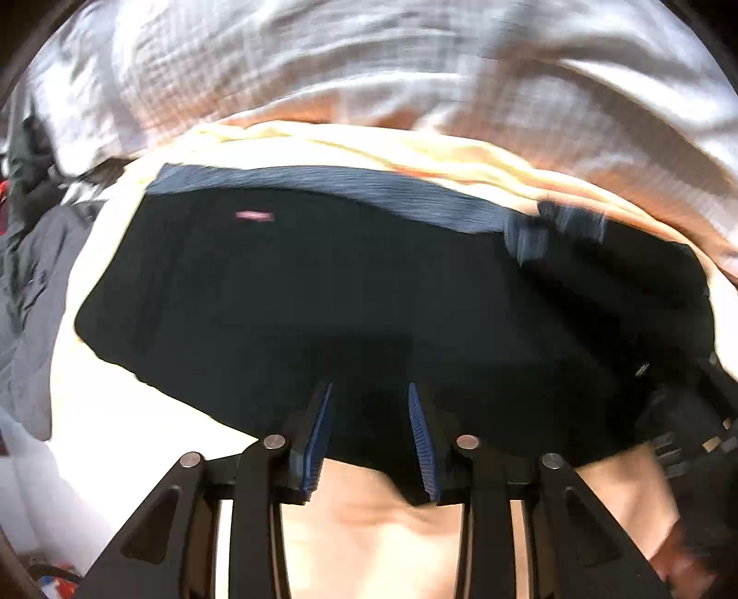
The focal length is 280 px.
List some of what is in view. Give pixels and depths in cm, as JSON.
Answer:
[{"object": "pale sheet", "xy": [369, 530], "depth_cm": 15.5}, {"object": "blue-grey waistband", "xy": [332, 184], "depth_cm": 20.3}, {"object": "small pink label", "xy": [255, 215], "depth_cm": 20.1}, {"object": "pants", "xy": [351, 295], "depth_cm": 17.4}]

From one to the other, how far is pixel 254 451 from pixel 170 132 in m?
0.32

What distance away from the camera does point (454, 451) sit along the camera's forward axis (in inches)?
2.70

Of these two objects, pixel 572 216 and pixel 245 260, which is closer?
pixel 572 216

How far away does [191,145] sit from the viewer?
216mm

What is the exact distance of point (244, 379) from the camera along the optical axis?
0.552 ft

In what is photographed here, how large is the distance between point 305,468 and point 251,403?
118mm

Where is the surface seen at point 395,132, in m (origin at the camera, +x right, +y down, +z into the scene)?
(0.019, -0.143, 0.189)

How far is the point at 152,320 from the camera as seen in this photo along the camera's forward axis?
0.607 ft

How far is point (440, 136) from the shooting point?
0.18m

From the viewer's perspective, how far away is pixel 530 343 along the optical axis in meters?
0.17

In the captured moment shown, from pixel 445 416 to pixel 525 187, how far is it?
0.704 ft

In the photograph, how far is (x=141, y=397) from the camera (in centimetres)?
16.9

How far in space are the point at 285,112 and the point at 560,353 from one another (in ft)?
0.92

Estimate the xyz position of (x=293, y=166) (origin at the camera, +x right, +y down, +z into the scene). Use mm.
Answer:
(-65, -123, 208)

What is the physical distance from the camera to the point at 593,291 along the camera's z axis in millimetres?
146

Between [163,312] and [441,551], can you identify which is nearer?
[441,551]
